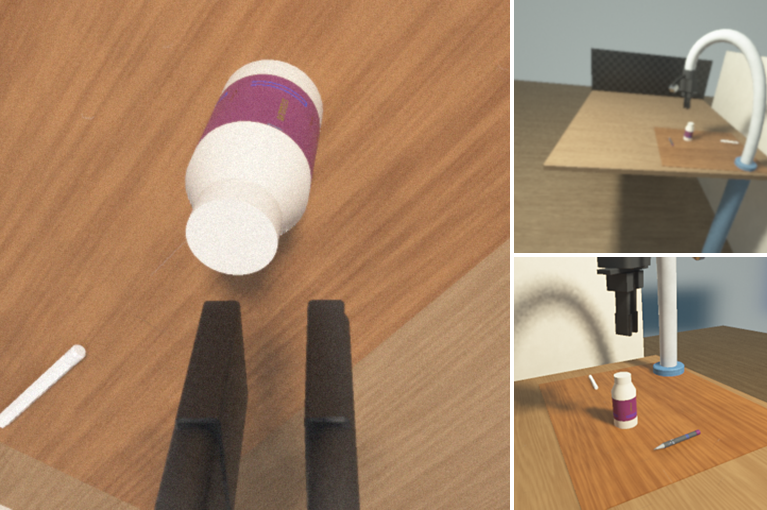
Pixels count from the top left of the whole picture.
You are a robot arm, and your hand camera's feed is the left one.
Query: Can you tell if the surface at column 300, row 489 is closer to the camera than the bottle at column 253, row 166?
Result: no
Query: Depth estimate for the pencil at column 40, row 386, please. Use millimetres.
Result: Looks like 427 millimetres.
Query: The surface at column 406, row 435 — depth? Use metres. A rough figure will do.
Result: Around 0.42 metres.
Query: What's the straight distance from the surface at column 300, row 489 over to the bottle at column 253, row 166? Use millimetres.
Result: roughly 305 millimetres
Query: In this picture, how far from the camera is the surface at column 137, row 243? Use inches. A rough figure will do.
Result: Estimated at 14 inches.
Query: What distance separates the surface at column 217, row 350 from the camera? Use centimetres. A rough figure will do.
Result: It's 12 centimetres away.
